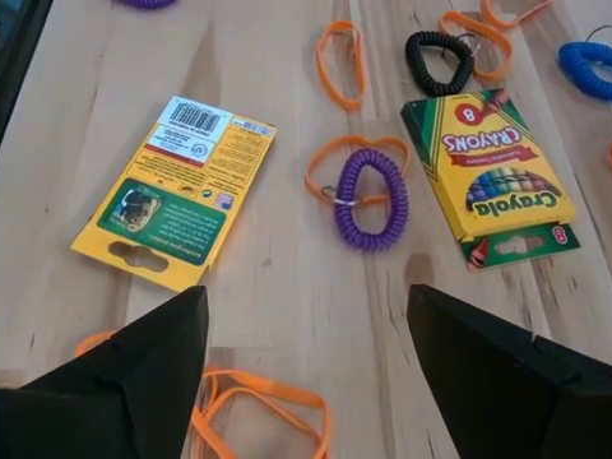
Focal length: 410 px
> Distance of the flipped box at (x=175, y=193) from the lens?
0.23 m
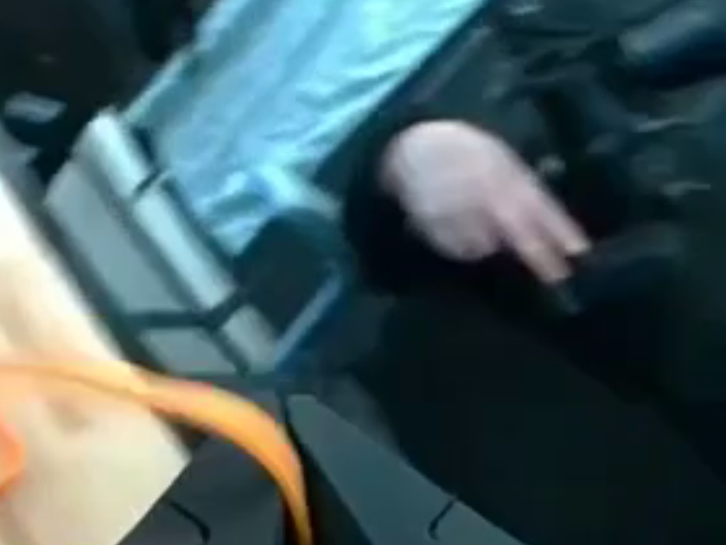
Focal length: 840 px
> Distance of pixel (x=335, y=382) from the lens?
0.72 m
